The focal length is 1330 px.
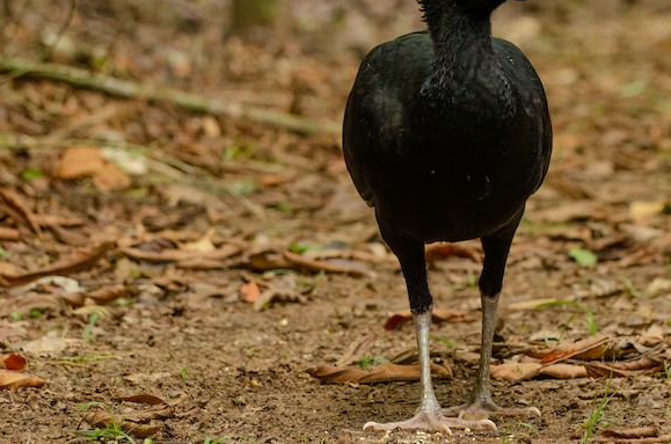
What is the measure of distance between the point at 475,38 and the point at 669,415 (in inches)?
47.0

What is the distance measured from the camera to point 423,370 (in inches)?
160

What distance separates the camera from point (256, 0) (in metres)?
9.73

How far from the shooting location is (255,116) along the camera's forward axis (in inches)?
287

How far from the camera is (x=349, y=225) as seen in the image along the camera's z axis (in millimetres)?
6172

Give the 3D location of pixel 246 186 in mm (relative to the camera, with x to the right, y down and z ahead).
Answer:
(-431, -177, 6540)

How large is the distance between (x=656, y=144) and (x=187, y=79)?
292cm

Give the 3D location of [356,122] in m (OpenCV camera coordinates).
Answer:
(0.06, -0.30, 4.07)

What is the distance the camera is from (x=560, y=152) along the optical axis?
7.54 meters

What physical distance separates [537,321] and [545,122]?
0.93 metres

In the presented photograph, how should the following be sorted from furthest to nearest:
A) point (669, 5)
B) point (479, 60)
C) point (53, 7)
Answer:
point (669, 5) > point (53, 7) > point (479, 60)

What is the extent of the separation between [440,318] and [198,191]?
66.7 inches

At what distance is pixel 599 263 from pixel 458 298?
2.05 feet

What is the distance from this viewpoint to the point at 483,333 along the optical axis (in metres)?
4.19

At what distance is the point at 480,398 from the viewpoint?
13.4 ft

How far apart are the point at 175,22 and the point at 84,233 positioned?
16.4 ft

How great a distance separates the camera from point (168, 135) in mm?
6903

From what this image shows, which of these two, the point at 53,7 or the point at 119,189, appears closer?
the point at 119,189

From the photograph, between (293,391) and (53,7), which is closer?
(293,391)

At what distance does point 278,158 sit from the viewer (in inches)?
279

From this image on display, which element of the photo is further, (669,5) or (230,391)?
(669,5)

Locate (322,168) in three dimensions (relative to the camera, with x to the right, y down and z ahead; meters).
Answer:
(-0.07, -0.28, 7.02)

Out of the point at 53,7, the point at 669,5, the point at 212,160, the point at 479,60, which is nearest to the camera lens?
the point at 479,60
